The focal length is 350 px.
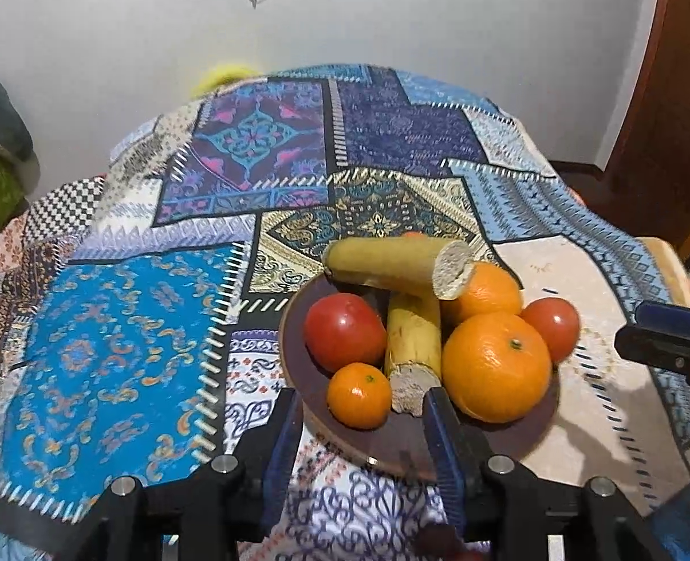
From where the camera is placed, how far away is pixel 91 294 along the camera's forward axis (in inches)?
10.41

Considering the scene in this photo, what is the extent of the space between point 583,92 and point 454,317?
1.995 metres

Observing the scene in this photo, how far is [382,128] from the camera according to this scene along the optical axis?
44.5 cm

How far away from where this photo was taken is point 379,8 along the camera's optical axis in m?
1.009

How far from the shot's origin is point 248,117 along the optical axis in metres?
0.442

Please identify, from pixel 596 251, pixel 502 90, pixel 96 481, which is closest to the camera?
pixel 96 481

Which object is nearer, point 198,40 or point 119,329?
point 119,329

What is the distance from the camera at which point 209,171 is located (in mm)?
390

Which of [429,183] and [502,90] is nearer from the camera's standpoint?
[429,183]

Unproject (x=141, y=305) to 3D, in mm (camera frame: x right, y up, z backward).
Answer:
(-170, -18, -258)

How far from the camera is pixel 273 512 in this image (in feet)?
0.233

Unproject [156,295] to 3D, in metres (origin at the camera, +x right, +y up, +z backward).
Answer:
(-0.162, -0.010, -0.270)

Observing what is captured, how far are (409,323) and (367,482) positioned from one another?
9.4cm

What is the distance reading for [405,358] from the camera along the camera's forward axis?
18.6 cm

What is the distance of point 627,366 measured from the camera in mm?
215

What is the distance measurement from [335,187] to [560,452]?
1.071 ft

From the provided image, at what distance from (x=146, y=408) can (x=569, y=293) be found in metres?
0.349

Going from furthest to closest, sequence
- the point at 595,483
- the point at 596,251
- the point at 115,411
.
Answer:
the point at 596,251
the point at 115,411
the point at 595,483

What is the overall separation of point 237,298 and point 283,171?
0.190m

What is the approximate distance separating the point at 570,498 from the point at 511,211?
380 millimetres

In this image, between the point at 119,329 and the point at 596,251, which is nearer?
the point at 119,329

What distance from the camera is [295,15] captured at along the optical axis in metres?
0.971

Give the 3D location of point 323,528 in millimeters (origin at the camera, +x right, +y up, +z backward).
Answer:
(-13, -124, -145)
